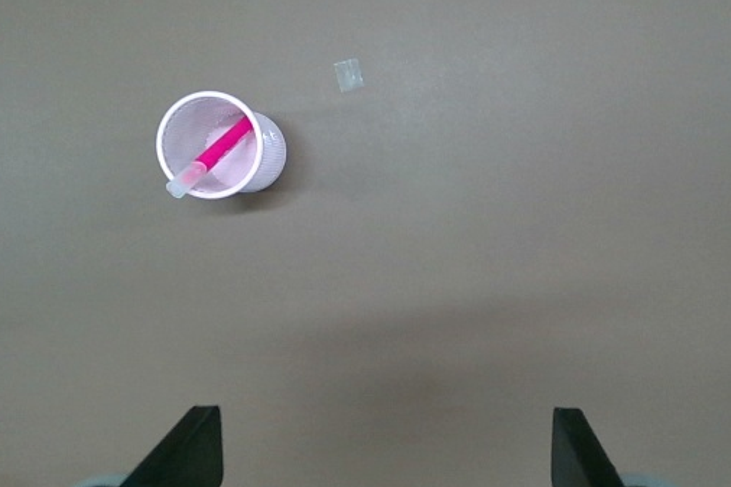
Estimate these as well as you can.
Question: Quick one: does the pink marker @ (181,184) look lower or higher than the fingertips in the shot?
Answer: higher

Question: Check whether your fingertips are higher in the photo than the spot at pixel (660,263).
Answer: no

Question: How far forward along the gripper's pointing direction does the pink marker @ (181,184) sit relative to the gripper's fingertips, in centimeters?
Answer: 29.3 cm

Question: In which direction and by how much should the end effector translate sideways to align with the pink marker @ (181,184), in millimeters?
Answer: left by 187 mm

